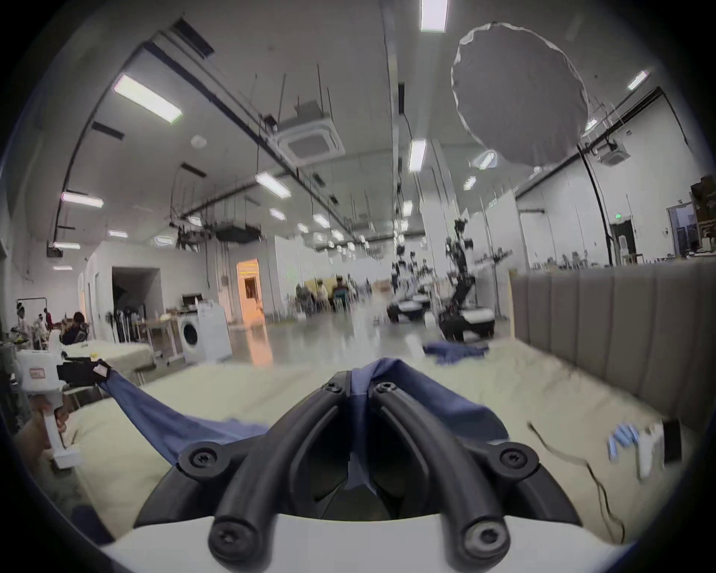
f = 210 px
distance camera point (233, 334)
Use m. 4.92 meters
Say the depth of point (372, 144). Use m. 5.68 meters
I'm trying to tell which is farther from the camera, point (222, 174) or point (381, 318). point (222, 174)
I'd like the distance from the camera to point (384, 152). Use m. 6.08 meters
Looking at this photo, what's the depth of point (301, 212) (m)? 8.07 meters
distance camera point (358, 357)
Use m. 2.59 meters
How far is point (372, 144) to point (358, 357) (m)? 6.20 meters
